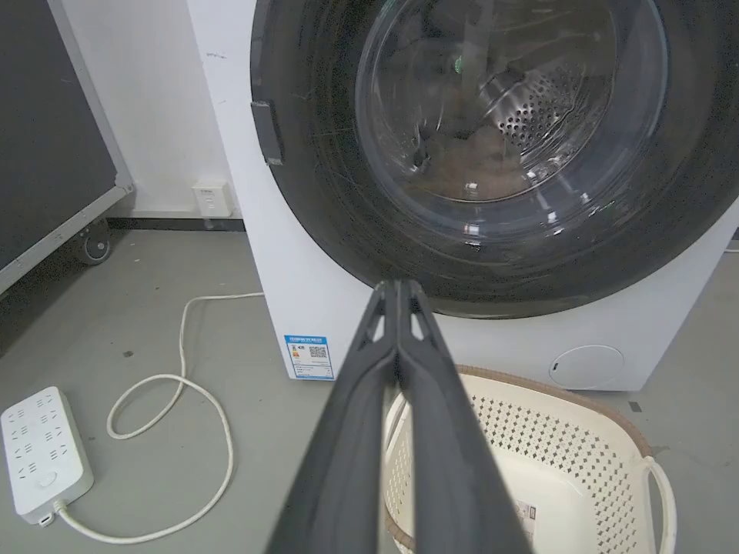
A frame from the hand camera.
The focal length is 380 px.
What's the camera's distance to the point at <541, 512> in cm? -> 50.3 cm
What's the camera's distance to the point at <587, 124> in cm? -> 39.5 cm
What's the camera's distance to the point at <176, 186> in cm? -> 115.0 cm
What's the camera's distance to the point at <720, 81> in cm? -> 29.1 cm
What's the camera's distance to the point at <176, 348> in cm? -> 82.7 cm
